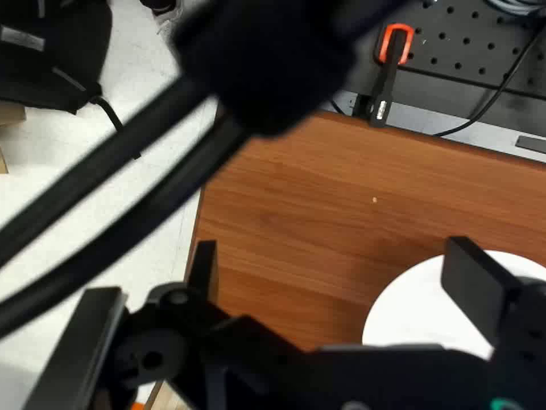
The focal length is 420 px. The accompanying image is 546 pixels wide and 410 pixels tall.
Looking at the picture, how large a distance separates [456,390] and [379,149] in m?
0.410

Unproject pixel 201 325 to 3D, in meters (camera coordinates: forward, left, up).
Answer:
(0.098, 0.017, -0.028)

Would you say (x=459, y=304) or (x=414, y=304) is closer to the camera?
(x=459, y=304)

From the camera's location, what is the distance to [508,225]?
47.4cm

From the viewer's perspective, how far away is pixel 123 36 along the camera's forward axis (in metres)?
1.192

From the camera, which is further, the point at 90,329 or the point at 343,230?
the point at 343,230

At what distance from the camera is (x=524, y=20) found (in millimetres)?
448

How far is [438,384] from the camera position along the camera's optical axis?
86 mm

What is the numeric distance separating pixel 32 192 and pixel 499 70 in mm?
1409

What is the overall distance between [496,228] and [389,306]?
15.3 centimetres

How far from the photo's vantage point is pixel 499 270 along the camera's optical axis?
13.3cm

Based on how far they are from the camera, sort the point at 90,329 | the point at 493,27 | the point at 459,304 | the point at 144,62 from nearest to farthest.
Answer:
the point at 90,329
the point at 459,304
the point at 493,27
the point at 144,62

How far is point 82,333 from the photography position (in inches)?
3.77

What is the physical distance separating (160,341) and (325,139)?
0.392 meters

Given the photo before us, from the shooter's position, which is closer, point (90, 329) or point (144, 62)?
point (90, 329)

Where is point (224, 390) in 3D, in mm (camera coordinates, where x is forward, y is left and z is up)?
(98, 12, -44)

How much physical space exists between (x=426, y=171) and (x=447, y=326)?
184mm

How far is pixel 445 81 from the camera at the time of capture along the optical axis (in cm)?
47.8

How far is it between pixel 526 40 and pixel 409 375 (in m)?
0.485

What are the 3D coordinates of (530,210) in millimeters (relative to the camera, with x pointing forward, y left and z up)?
(467, -283, -6)

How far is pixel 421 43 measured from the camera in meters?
0.465

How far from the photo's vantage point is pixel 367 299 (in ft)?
1.700

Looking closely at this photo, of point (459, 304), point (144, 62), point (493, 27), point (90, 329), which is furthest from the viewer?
point (144, 62)
